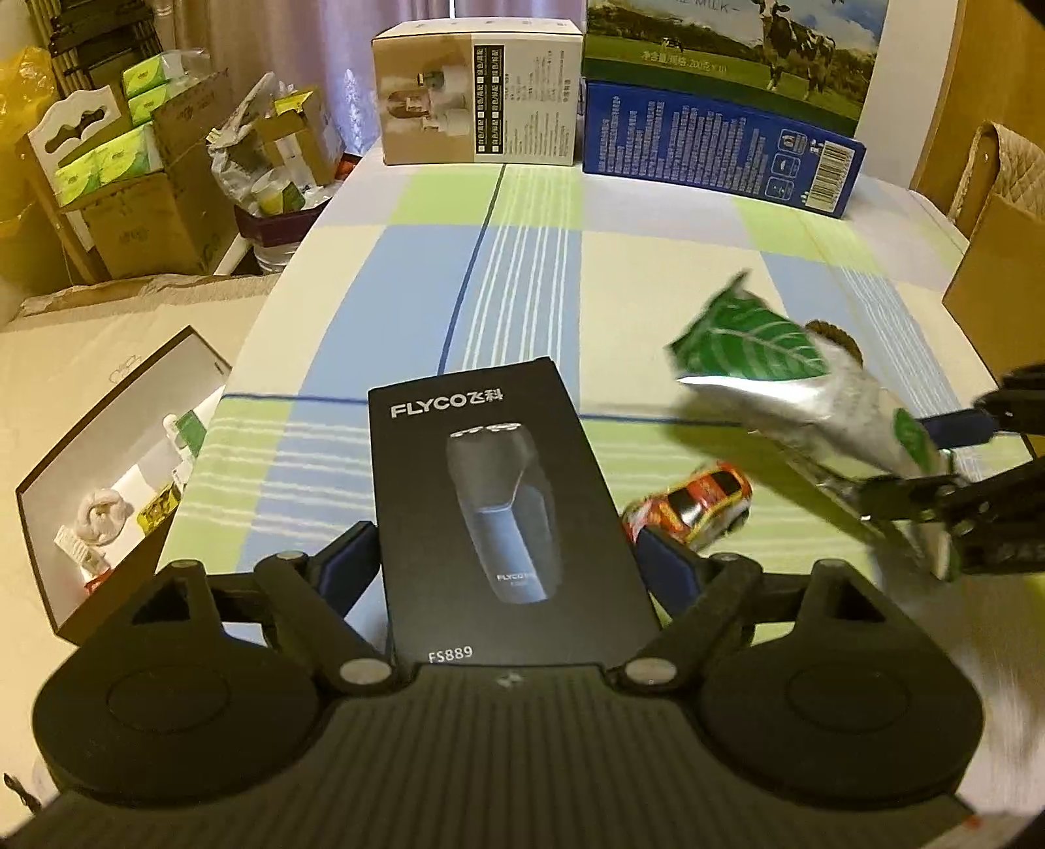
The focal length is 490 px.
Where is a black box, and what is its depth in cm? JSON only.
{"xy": [506, 552], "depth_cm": 13.0}
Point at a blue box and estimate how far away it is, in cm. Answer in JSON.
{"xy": [647, 134], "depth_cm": 36.5}
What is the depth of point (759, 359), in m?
0.19
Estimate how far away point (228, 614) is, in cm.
8.4
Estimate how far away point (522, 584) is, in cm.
12.4
